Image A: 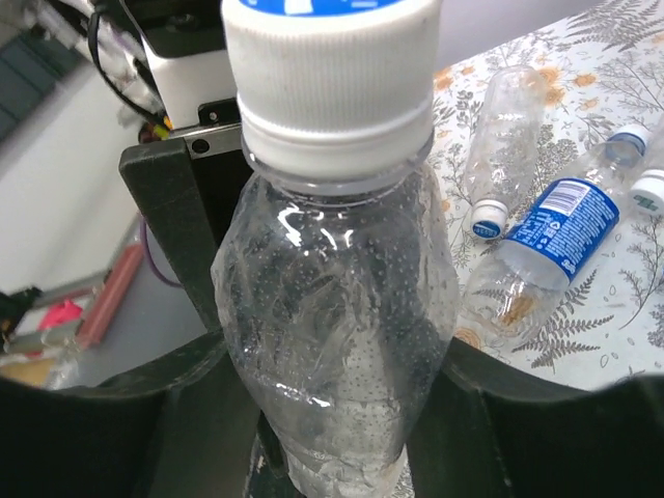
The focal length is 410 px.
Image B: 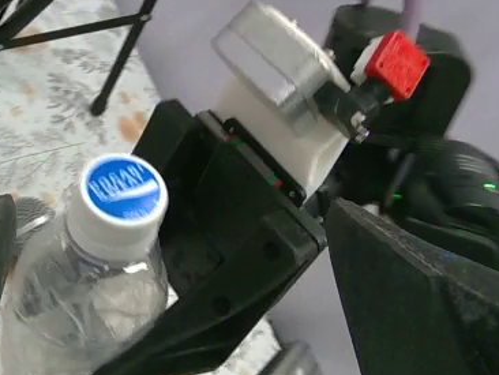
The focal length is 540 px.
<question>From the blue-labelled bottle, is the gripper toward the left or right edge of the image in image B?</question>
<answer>right</answer>
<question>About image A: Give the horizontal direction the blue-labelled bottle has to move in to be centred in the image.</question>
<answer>left</answer>
